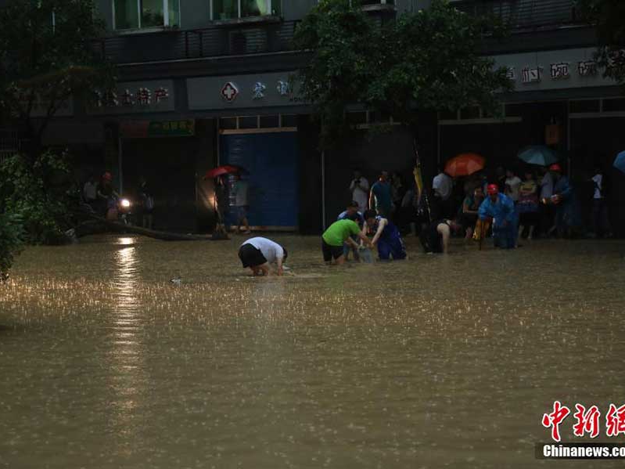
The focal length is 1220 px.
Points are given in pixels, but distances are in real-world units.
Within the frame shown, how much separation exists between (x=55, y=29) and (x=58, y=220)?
5.93m

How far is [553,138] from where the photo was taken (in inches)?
1068

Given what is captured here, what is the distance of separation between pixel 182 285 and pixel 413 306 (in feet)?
13.6

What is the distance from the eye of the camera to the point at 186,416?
6.90 meters

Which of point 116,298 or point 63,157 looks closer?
point 116,298

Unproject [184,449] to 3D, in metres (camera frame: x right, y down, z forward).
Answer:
(-0.64, 1.08, 6.13)

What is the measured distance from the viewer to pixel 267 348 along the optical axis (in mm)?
9620

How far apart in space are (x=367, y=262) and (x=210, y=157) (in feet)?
43.0

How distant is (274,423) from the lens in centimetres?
667

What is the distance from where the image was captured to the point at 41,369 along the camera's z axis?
8684mm

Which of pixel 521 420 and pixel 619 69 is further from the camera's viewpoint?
pixel 619 69

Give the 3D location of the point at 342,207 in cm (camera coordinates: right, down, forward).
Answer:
(74, -66, 3025)

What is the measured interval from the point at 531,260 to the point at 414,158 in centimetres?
969

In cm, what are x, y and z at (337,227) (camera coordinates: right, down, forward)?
(40, -11, 1954)

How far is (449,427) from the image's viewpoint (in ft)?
21.5

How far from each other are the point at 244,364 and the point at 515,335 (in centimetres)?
259

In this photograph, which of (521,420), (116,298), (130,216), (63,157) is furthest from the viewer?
(130,216)

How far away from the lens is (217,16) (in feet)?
102

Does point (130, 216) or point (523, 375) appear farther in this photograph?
point (130, 216)

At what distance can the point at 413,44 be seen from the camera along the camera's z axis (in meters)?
25.0

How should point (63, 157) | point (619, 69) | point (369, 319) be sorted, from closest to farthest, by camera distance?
1. point (369, 319)
2. point (619, 69)
3. point (63, 157)

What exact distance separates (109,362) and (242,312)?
11.6ft

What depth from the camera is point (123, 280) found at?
1672cm
